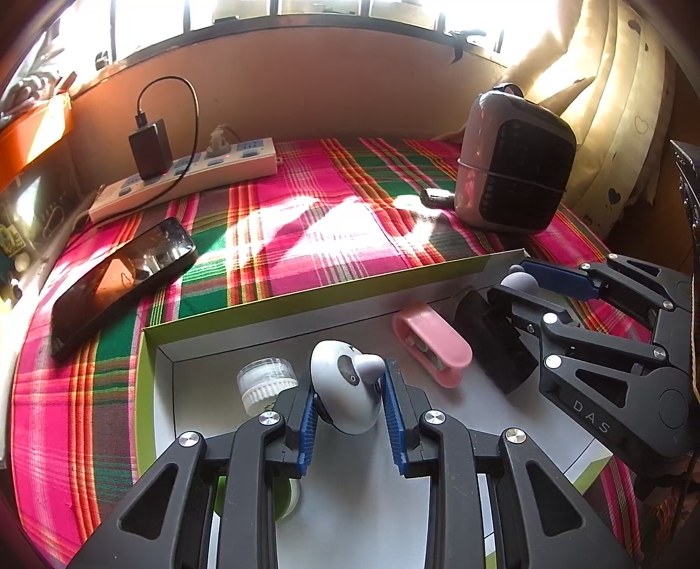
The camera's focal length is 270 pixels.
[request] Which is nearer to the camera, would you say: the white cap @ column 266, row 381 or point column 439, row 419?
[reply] It's point column 439, row 419.
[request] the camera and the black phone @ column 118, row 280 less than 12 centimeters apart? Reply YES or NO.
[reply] NO
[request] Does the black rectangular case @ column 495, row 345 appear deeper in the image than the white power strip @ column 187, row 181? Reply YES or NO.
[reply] NO
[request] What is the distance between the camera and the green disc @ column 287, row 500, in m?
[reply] Roughly 0.075 meters.
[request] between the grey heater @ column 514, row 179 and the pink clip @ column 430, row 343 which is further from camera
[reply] The grey heater, it's more distant.
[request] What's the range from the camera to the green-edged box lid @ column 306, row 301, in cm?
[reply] Somewhere near 13.1 centimeters.
